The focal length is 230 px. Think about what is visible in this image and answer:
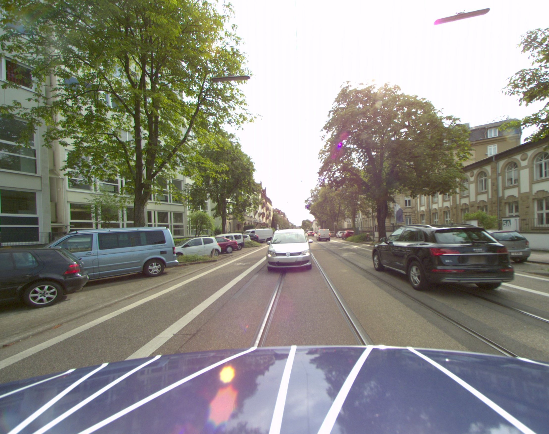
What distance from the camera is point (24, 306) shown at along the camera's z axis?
551cm

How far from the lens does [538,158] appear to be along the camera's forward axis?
1635 cm

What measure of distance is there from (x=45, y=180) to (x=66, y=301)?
10812 mm

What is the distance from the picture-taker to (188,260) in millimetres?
12755

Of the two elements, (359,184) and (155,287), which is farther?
(359,184)

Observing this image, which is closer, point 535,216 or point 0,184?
point 0,184

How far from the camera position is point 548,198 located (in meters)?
15.5

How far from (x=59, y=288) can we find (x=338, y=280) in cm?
748

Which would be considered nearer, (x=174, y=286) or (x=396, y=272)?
(x=396, y=272)

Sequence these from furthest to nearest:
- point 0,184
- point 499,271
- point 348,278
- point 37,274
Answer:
point 0,184 > point 348,278 > point 37,274 > point 499,271

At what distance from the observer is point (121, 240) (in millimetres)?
8710

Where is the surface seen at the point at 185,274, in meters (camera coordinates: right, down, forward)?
(-3.78, 2.50, 10.06)

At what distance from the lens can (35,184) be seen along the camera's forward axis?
13635 mm

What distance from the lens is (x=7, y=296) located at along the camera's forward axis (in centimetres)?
546

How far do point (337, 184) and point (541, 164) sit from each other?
17017 millimetres

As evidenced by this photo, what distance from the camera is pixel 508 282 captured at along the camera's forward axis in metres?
3.30

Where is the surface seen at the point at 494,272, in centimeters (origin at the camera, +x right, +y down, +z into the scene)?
(357, 89, 329)

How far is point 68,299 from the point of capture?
20.5 ft

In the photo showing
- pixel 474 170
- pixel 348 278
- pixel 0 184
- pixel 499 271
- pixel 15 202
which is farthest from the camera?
pixel 474 170

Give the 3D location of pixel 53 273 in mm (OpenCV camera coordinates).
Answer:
(-5323, 1397, 5938)

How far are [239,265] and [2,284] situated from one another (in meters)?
7.92

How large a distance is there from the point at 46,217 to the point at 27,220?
2.34 ft

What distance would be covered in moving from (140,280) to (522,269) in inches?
447
